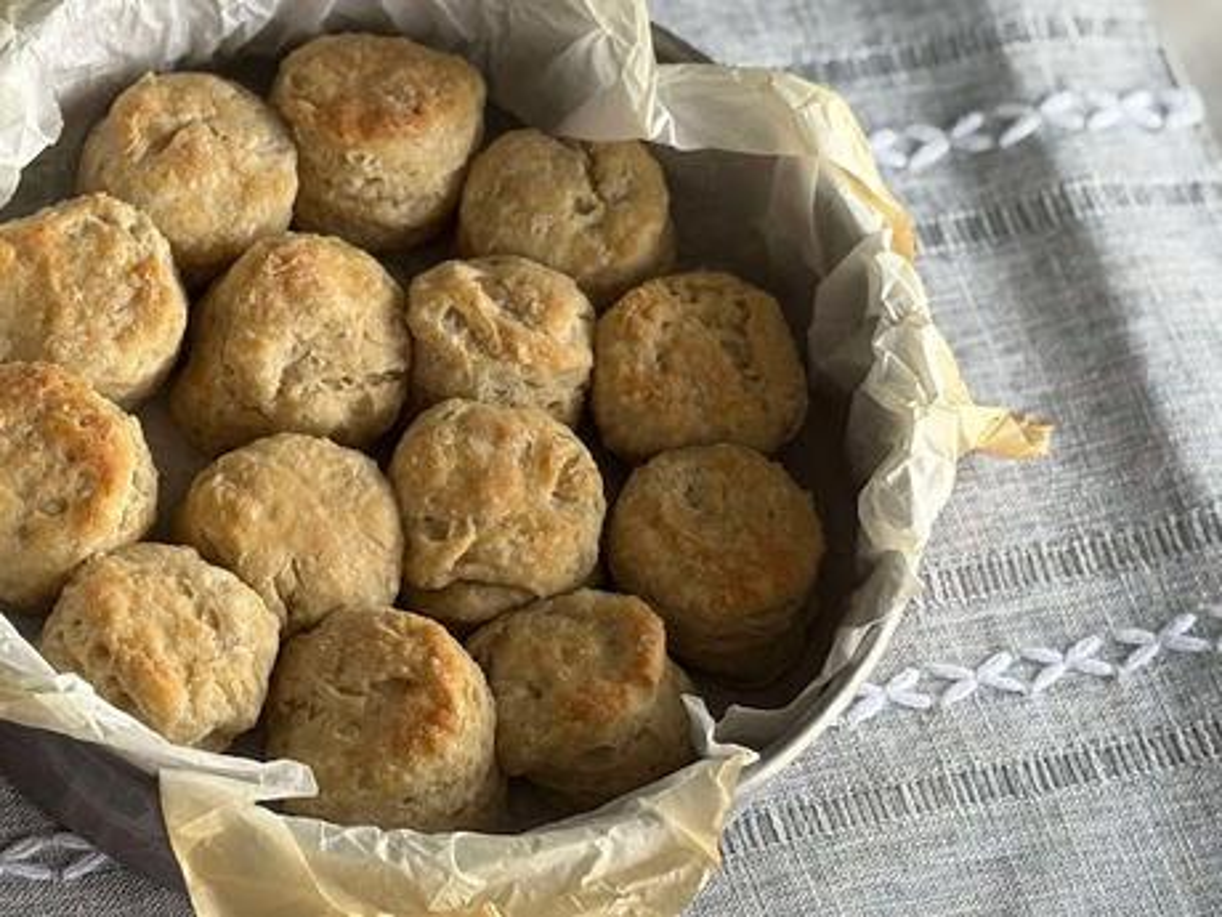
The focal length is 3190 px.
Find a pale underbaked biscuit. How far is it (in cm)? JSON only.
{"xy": [168, 641], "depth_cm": 77.9}
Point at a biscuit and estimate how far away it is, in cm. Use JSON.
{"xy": [296, 349], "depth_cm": 84.2}
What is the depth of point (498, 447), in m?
0.831
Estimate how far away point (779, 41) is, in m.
1.039
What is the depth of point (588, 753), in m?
0.800
